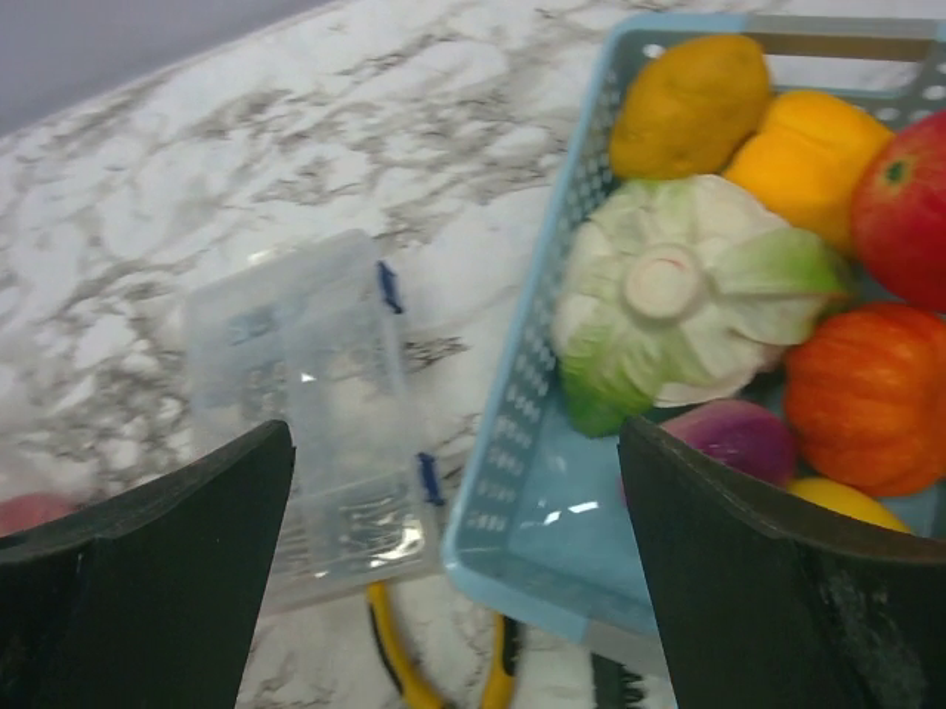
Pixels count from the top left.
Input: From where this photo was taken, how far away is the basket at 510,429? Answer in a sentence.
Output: The scene depth at the basket at 510,429 is 279 mm.
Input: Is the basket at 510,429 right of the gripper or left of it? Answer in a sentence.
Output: With the gripper as reference, the basket at 510,429 sits to the right.
